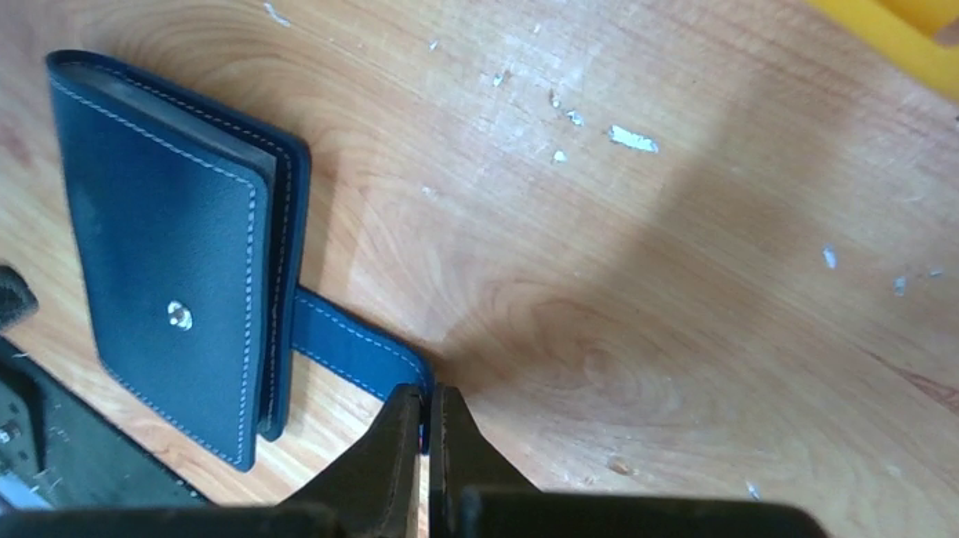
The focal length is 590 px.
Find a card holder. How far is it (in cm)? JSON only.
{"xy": [186, 175], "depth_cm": 13.5}
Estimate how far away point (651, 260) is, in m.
0.113
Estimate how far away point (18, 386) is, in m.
0.277
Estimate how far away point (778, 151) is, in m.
0.094
